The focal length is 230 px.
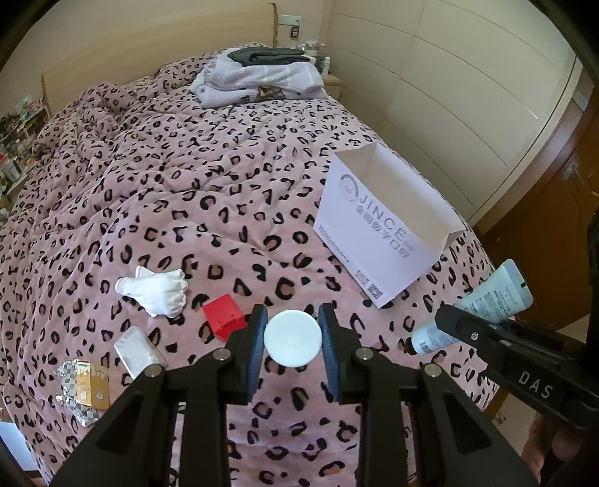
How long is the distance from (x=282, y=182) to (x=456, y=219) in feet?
1.190

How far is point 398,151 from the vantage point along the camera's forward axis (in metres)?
1.212

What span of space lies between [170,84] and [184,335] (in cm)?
101.2

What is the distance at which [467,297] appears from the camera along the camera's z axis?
0.127 metres

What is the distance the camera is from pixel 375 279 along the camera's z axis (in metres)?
0.343

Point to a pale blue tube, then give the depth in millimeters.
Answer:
(487, 304), 111 millimeters

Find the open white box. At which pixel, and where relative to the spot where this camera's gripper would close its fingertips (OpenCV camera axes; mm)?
(378, 232), offset (112, -58, 157)

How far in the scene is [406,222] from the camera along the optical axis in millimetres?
360

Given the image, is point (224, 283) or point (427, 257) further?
point (224, 283)

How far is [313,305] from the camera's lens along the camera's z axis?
36.9 cm

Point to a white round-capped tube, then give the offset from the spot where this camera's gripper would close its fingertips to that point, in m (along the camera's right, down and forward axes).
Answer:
(293, 338), offset (0.000, 0.005, -0.031)

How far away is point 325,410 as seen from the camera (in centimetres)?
29.1

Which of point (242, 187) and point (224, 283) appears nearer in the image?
point (224, 283)

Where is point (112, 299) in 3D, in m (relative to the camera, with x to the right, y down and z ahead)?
(-0.341, 0.092, 0.330)

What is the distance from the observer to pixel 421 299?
15.75 inches

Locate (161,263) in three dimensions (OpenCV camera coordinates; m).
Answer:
(-0.241, 0.023, 0.375)

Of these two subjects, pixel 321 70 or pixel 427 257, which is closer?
pixel 427 257

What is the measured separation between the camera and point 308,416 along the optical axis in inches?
11.18

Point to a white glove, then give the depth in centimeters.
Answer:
(157,290), 31.0 centimeters

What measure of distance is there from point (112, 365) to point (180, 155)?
1.768 ft

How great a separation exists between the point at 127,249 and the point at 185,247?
0.126 meters
